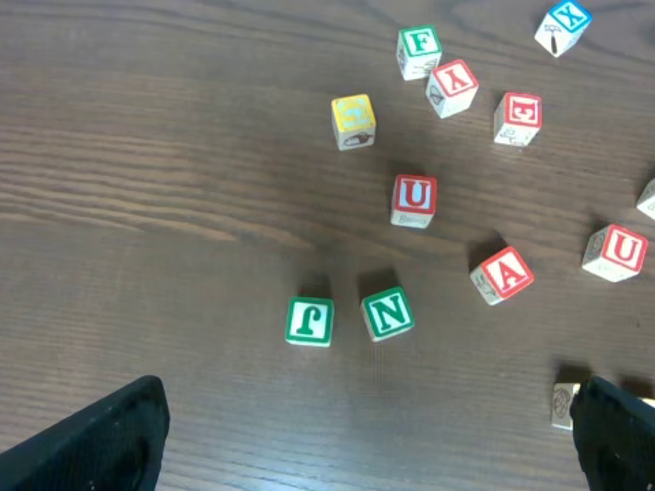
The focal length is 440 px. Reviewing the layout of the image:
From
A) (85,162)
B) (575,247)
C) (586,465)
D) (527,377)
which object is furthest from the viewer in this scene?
(85,162)

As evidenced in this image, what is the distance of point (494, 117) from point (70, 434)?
1.253 ft

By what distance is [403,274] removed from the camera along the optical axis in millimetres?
340

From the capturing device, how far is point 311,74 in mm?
398

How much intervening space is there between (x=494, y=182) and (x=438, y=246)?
0.076 metres

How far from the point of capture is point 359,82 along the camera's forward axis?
393 millimetres

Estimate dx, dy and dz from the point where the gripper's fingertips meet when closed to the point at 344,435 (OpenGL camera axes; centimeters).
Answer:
(0.5, -9.9, -21.4)

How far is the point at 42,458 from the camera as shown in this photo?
2.64 inches

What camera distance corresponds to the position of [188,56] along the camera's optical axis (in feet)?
1.338

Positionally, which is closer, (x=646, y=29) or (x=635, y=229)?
(x=635, y=229)

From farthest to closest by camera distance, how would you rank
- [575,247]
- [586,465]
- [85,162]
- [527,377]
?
[85,162], [575,247], [527,377], [586,465]

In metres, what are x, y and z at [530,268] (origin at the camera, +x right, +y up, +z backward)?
(0.161, -0.018, -0.338)

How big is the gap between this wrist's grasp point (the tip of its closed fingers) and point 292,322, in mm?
211

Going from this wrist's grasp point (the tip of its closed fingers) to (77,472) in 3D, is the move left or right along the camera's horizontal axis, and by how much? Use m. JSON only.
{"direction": "left", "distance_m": 0.047}

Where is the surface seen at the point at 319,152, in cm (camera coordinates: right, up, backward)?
(-0.5, 7.8, -37.4)

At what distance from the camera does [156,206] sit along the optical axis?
365 mm

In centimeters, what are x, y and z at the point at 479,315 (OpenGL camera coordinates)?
(11.6, -5.4, -32.9)

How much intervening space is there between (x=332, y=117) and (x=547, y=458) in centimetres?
31.3

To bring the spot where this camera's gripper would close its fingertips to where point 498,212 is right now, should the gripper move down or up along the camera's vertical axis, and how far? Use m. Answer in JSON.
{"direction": "up", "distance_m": 0.061}

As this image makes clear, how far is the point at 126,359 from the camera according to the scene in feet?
1.084

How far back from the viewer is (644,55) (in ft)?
1.290

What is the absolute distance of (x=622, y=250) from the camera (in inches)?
12.13

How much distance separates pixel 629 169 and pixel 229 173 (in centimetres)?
34.0

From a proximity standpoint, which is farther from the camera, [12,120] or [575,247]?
[12,120]

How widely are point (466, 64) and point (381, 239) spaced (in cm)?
18.7

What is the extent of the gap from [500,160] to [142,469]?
13.81 inches

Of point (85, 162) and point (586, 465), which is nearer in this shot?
point (586, 465)
